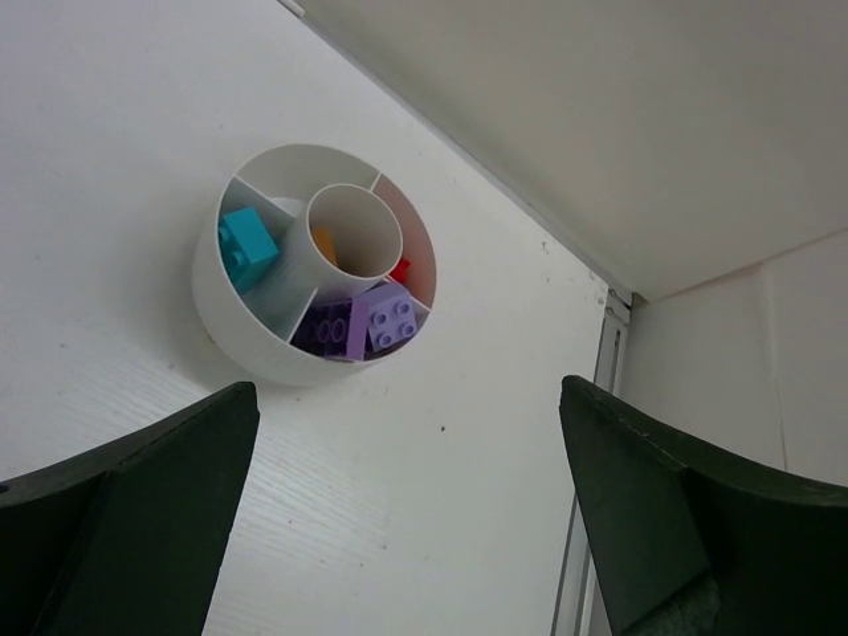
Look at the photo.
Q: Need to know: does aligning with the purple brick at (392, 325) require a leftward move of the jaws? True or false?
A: true
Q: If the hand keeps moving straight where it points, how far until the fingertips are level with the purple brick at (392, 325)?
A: 5.0 in or so.
